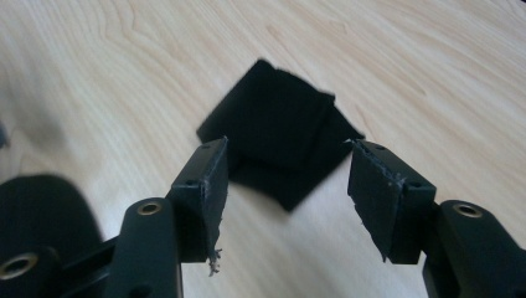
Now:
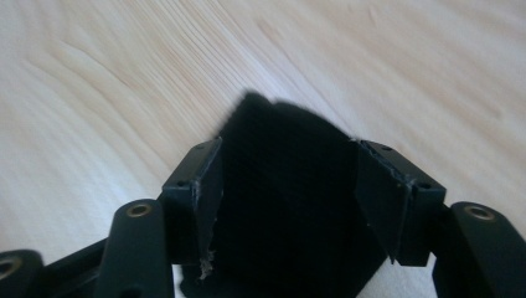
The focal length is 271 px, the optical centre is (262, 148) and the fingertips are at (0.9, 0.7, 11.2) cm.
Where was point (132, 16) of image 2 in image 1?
[180, 17]
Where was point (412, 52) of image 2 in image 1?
[370, 52]
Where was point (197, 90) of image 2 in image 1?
[224, 63]
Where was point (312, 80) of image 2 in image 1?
[302, 64]
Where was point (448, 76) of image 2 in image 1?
[393, 68]
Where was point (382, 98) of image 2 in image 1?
[348, 78]
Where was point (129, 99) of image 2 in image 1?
[178, 67]
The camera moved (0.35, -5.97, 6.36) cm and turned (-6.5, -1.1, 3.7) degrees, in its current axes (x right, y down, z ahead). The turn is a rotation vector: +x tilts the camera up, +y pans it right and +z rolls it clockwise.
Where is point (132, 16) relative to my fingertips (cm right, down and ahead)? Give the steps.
In image 1: (180, 17)
Lens distortion: small
With the camera's turn undone = (180, 17) rotated by (6.5, 1.1, -3.7) degrees = (171, -16)
Shift in x = 171 − 132 = 39 px
Pixels from centre = 171 − 262 = -91 px
Depth = (focal length × move right − pixels from centre × move ahead) ÷ shift = (271 × 0.35 − (-91) × 6.36) ÷ 39 = (94.85 − (-578.76)) ÷ 39 = 673.61 ÷ 39 = 17.3 cm
Right of the camera = (x − centre x) × depth ÷ focal length = (132 − 262) × 17.3 ÷ 271 = -8.3 cm
Down from the camera = (y − centre y) × depth ÷ focal length = (16 − 148) × 17.3 ÷ 271 = -8.4 cm
Offset = (right, down, depth) − fingertips = (-8.3, -8.4, 17.3) − (0.9, 0.7, 11.2) = (-9.2, -9.1, 6.1) cm
If I closed now, would that point be between the fingertips? no
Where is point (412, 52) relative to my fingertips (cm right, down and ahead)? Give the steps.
In image 1: (370, 52)
Lens distortion: small
With the camera's turn undone = (370, 52) rotated by (6.5, 1.1, -3.7) degrees = (374, 7)
Shift in y = 7 − 52 = -45 px
Pixels from centre = 7 − 148 = -141 px
Depth = (focal length × move down − pixels from centre × move ahead) ÷ shift = (271 × (-5.97) − (-141) × 6.36) ÷ (-45) = (-1617.87 − (-896.76)) ÷ (-45) = -721.11 ÷ (-45) = 16.0 cm
Right of the camera = (x − centre x) × depth ÷ focal length = (412 − 262) × 16.0 ÷ 271 = 8.9 cm
Down from the camera = (y − centre y) × depth ÷ focal length = (52 − 148) × 16.0 ÷ 271 = -5.7 cm
Offset = (right, down, depth) − fingertips = (8.9, -5.7, 16.0) − (0.9, 0.7, 11.2) = (8.0, -6.4, 4.8) cm
If I closed now, would that point be between the fingertips? no
